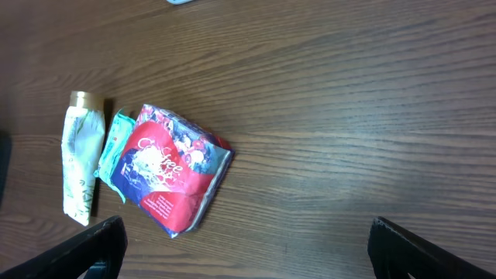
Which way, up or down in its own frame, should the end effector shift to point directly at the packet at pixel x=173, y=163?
For pointing at the packet at pixel x=173, y=163, the required vertical shift in the gripper frame is down.
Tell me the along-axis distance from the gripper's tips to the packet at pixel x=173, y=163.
Looks like 0.181 metres.
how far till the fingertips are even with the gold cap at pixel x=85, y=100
That'd be 0.314 metres.
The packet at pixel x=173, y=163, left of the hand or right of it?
Left, no doubt.
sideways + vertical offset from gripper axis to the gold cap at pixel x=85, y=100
It's 0.258 metres to the left and 0.039 metres down.
